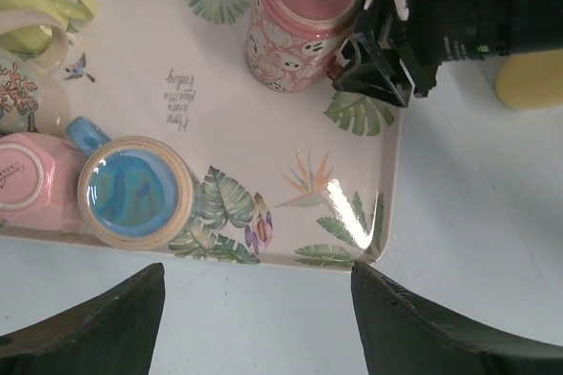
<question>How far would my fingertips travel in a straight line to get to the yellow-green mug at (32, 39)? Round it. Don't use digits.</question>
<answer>Thirty-four centimetres</answer>
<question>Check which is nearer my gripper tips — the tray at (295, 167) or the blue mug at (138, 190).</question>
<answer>The blue mug</answer>
